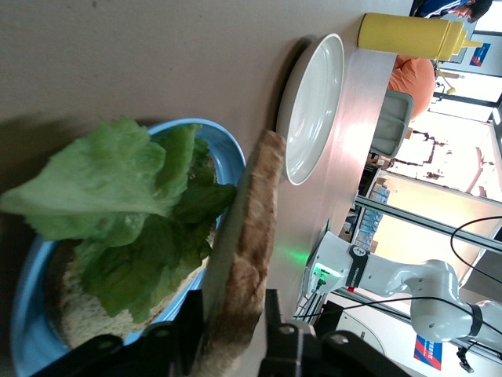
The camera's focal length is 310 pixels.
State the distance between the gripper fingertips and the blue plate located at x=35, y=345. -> Approx. 10.2 cm
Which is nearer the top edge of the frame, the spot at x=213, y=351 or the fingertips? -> The fingertips
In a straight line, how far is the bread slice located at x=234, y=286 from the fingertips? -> Approx. 4.7 cm
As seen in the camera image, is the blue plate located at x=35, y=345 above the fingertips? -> No
